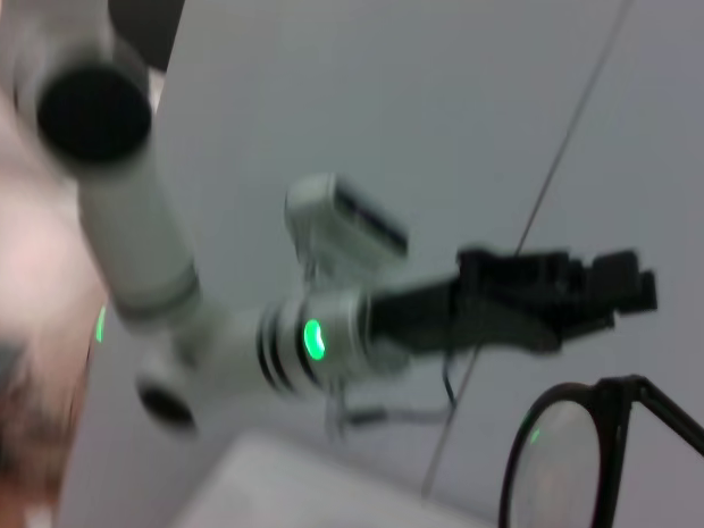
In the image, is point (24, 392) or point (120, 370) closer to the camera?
point (120, 370)

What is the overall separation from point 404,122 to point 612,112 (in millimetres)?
179

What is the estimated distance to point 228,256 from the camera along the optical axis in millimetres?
695

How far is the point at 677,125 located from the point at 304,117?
32.9 cm

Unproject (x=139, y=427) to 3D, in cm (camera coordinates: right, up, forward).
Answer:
(-22.0, -16.9, 71.7)

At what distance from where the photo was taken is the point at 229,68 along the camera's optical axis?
67.0 cm

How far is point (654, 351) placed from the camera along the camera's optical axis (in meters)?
0.646

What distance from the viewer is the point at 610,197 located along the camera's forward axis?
611mm

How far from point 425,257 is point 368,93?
163 millimetres

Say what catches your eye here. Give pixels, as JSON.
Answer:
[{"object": "black glasses", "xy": [553, 467]}]

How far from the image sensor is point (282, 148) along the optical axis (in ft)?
2.184

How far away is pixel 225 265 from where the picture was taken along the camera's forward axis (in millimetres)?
698

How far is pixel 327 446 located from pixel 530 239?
297 mm

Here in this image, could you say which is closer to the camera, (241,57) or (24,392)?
(241,57)

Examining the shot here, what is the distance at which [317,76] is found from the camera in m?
0.655

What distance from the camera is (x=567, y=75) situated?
0.590m

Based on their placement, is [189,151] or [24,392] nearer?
[189,151]

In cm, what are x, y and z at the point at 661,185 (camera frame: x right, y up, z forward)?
(27.0, 6.8, 60.3)
